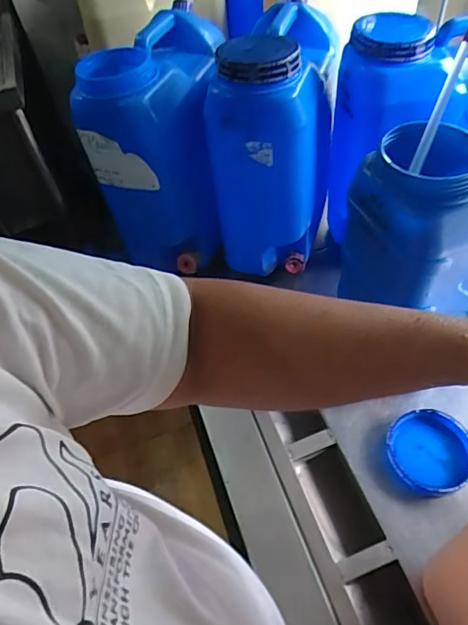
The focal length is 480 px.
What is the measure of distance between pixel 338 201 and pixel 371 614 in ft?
2.327

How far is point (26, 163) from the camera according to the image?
1.260 m

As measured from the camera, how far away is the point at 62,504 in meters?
0.225

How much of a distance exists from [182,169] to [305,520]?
22.24 inches

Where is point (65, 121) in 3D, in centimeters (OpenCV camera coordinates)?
(-56.2, -63.8, 159.2)

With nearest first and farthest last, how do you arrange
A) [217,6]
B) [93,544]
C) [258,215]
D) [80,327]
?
[93,544]
[80,327]
[258,215]
[217,6]

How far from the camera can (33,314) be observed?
24.8cm

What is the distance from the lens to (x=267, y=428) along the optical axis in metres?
0.768

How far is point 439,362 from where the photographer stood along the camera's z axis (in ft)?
1.012

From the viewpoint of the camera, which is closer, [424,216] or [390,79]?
[424,216]

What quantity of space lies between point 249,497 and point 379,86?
2.102 ft

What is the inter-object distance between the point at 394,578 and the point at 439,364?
46.0 cm

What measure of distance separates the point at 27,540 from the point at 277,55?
2.112ft

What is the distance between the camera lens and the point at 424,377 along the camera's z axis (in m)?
0.319

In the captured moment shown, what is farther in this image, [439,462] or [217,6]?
[217,6]

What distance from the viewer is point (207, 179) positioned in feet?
2.623

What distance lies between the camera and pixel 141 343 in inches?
11.58

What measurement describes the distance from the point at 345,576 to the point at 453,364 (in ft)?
1.502

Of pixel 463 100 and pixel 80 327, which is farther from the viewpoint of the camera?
pixel 463 100

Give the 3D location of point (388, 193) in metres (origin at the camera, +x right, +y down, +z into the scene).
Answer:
(0.170, -0.131, 0.516)

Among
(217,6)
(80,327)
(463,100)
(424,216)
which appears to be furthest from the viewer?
(217,6)

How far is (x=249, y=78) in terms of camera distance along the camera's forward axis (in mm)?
637

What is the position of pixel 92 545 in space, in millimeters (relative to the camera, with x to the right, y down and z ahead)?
(-66, 108, 235)
